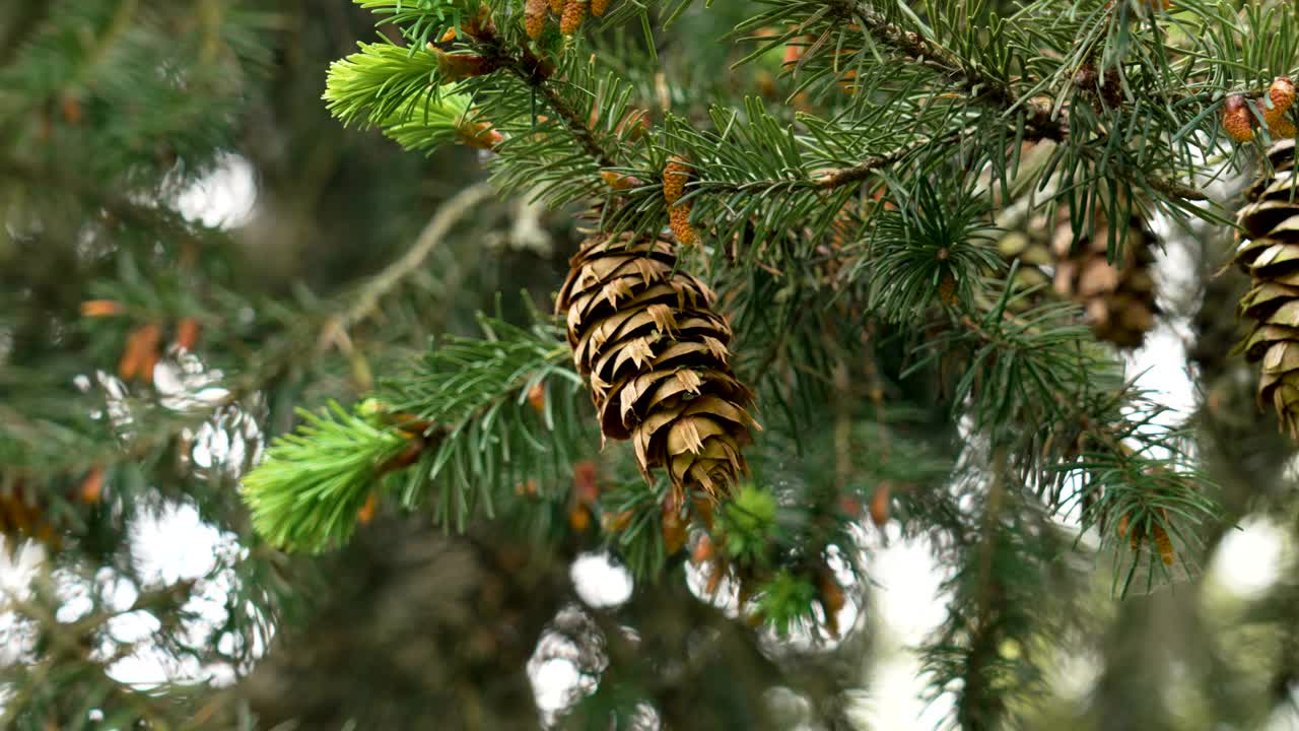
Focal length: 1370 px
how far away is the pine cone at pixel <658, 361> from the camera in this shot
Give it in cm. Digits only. 31
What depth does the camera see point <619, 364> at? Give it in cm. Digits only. 31
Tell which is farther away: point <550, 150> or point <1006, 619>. point <1006, 619>
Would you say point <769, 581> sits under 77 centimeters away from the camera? Yes
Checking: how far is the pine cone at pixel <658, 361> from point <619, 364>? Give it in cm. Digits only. 1
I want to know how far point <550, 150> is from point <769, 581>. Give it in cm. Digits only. 17
